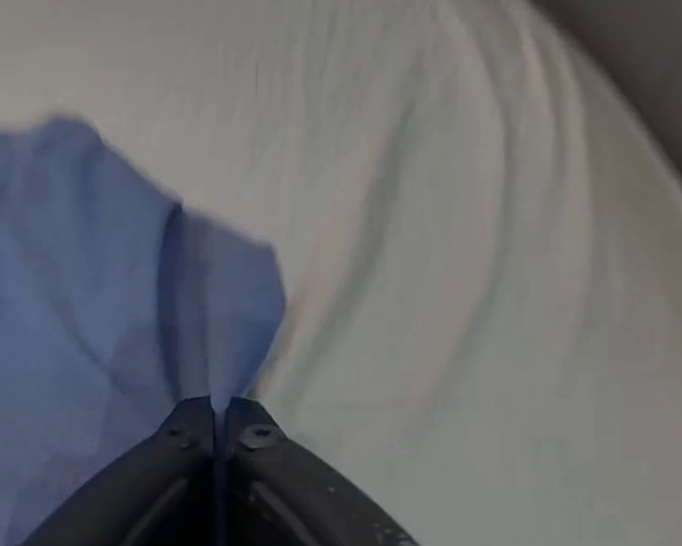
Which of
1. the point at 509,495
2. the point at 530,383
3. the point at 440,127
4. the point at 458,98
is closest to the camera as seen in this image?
the point at 509,495

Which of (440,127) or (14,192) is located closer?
(14,192)

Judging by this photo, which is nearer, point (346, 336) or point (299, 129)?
point (346, 336)

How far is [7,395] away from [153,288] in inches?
2.60

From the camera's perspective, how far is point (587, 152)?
408 millimetres

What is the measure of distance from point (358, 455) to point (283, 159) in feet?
0.498

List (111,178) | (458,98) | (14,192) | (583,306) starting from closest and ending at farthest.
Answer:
(14,192) < (111,178) < (583,306) < (458,98)

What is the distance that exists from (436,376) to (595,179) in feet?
0.933

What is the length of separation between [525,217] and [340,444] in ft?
0.669

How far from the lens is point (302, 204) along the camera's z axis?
0.229 metres

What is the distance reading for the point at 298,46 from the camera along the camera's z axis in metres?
0.307

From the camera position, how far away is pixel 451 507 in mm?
182

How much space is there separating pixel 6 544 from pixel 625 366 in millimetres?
332

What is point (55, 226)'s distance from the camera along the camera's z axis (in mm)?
153

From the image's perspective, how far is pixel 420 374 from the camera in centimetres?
20.7

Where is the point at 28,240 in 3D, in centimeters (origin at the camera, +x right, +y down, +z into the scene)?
(-11.7, -0.9, 14.6)

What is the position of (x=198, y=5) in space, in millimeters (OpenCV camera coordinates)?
(-99, -198, 290)

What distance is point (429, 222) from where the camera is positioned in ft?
0.852

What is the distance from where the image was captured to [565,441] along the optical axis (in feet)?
0.733

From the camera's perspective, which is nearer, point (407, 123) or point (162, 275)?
point (162, 275)

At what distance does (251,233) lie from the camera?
207 millimetres

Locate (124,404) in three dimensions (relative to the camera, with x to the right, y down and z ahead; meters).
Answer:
(-0.069, 0.046, 0.138)

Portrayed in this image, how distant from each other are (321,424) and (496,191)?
20.2 centimetres
